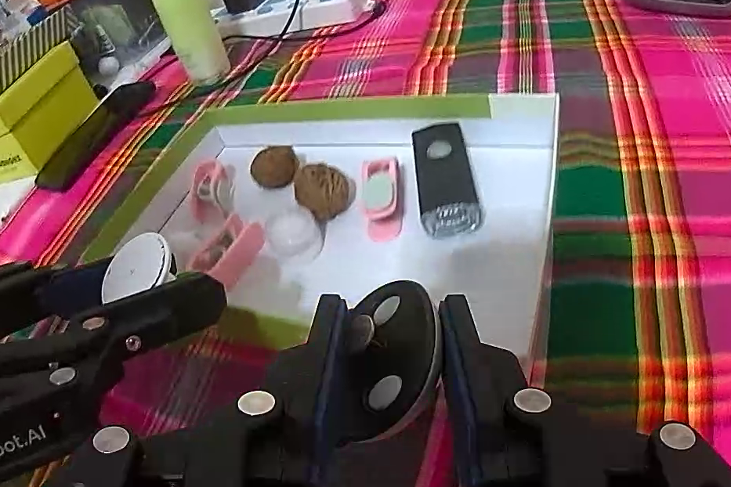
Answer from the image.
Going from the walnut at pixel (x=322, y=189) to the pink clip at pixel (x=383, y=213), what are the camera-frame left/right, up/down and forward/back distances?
right by 0.031 meters, down by 0.011 meters, back by 0.021 meters

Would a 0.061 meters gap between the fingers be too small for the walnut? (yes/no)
no

